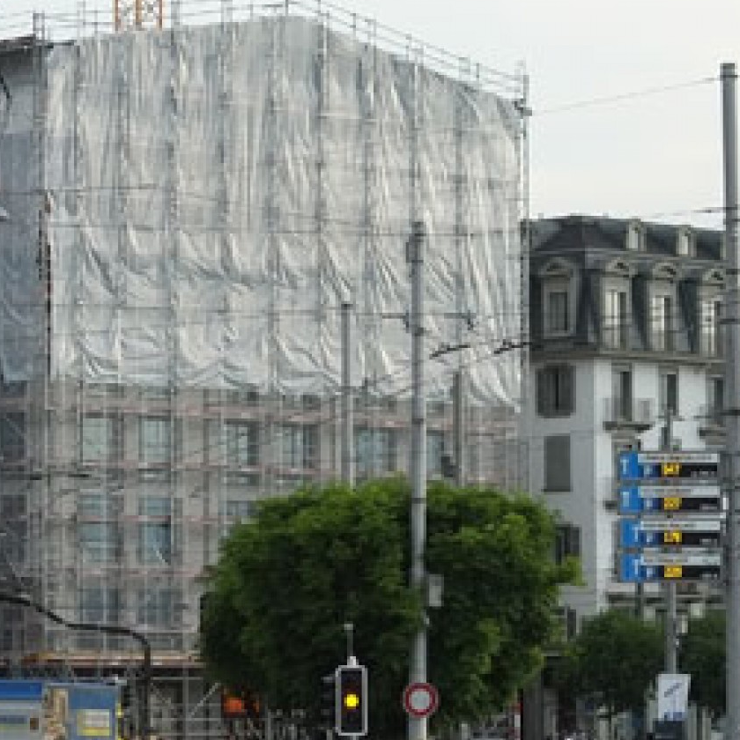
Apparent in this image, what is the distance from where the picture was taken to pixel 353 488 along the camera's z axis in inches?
2280

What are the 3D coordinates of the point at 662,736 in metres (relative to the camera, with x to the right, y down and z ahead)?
(3.91, 4.91, 42.95)

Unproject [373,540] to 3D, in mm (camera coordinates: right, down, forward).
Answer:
(67, 2889, 54028)

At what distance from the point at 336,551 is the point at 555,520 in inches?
201

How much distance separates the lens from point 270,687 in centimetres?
5638

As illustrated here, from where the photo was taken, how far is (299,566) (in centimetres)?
5493

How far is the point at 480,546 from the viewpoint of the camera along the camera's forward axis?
54579mm

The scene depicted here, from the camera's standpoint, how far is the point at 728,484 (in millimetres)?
41522

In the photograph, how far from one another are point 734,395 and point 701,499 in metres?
1.53

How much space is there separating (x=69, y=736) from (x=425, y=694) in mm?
21896

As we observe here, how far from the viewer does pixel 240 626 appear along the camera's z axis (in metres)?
58.5

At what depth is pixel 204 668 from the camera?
62.8 meters

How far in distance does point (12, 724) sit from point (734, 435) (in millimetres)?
28319

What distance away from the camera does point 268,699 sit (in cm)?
5709

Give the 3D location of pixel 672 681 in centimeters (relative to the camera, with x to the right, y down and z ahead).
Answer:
(417, 430, 4422)

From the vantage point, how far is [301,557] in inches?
2165
